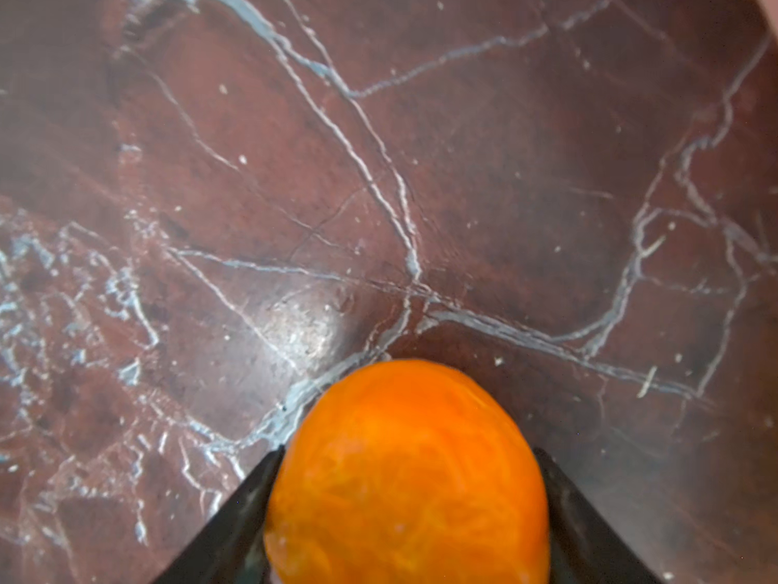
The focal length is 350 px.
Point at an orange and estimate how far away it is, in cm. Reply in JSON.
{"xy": [408, 489], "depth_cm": 6.5}
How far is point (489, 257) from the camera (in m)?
0.097
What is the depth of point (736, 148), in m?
0.089
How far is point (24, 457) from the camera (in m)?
0.116
